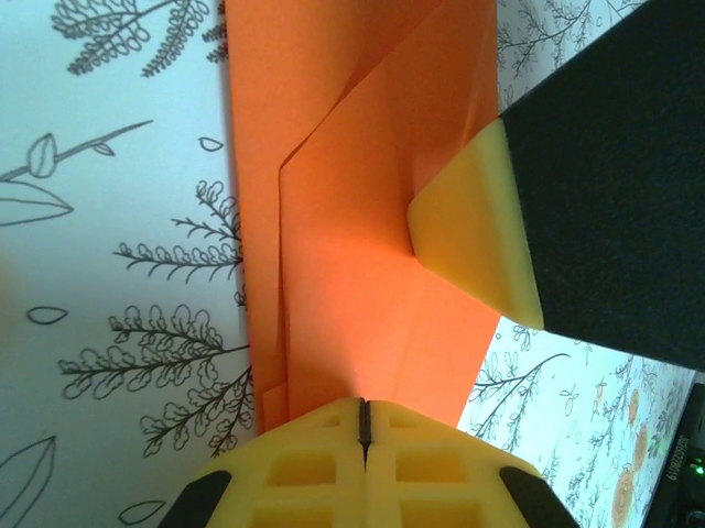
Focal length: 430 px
Need depth of pixel (659, 452) from the camera. Give it in inches.
12.5
What depth would a depth sensor at the camera report for pixel (484, 211), in inches?
2.9
I'd like the distance from the camera to pixel (384, 345). Give it in inches.
4.2
Could you tell me how far apart pixel (384, 345) and pixel (484, 211) really are, in inches?
1.8
